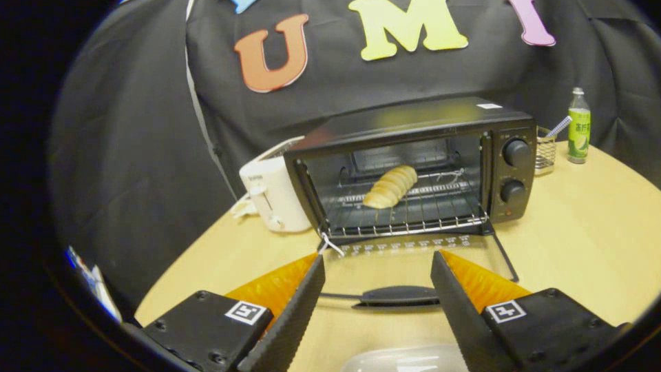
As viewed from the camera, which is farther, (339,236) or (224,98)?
(224,98)

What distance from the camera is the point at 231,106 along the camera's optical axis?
0.774 m

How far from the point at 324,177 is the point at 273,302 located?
272 mm

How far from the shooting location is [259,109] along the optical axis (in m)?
0.751

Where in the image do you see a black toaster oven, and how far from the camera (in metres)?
[415,160], 0.453 metres

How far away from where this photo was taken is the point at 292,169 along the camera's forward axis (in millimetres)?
295

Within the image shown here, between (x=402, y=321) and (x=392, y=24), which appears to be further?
(x=392, y=24)

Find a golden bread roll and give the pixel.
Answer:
(390, 187)

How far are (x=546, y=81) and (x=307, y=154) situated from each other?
0.814 meters

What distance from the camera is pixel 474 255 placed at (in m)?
0.231

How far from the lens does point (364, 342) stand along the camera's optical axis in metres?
0.183

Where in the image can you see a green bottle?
(578, 127)

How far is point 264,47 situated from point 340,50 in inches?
11.96

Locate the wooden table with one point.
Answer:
(586, 234)

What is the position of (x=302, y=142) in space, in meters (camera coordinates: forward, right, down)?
(0.301, -0.039, -0.066)

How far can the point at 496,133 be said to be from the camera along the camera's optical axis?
0.188 metres

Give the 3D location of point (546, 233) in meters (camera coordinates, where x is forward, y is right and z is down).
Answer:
(0.198, 0.292, 0.084)

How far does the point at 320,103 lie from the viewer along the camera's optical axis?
68.0cm

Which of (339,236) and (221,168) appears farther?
(221,168)

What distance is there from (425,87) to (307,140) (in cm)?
48.2

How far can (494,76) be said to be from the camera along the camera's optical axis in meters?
0.470

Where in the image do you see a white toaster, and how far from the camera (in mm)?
(273, 189), 369 mm

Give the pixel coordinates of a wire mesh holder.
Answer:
(544, 153)
